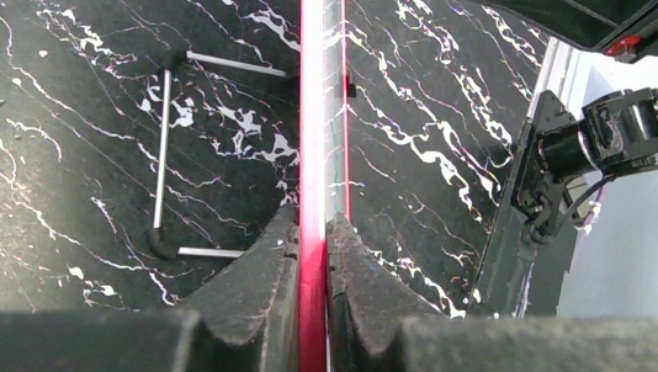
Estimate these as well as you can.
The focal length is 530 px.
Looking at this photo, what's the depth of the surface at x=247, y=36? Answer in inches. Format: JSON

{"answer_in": 17.4}

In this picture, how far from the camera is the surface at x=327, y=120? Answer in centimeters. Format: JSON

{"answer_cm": 13.4}

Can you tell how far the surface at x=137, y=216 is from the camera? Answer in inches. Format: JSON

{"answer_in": 14.0}

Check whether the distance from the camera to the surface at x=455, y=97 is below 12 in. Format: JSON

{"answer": false}

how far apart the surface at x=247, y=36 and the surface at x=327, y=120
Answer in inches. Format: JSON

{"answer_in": 13.1}

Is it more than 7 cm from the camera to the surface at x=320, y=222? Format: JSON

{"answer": true}

